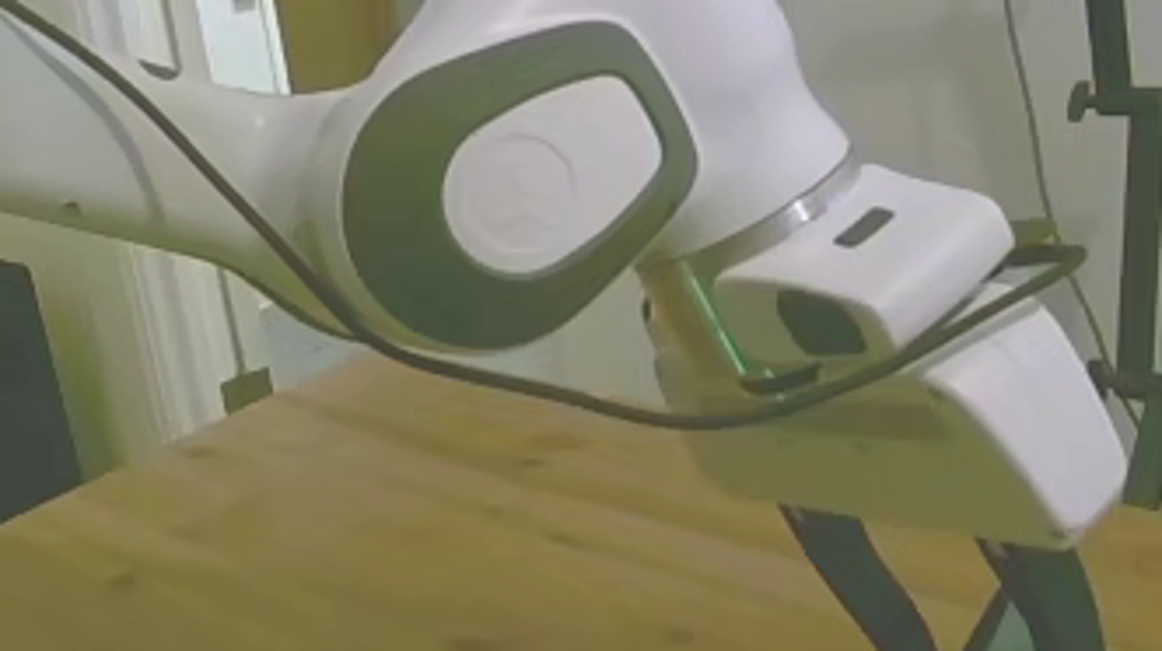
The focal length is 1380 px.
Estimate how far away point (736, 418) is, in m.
0.53
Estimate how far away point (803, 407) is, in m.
0.49
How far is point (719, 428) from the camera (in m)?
0.55
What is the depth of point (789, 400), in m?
0.50
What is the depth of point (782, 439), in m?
0.51
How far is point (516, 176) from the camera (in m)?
0.39
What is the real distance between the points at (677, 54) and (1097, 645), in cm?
25.1
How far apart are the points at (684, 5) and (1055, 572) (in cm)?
22.4
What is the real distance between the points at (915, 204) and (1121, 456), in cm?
9.8
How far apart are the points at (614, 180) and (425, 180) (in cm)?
5.6
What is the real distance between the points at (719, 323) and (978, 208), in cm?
9.0
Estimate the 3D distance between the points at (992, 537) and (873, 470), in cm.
4.4
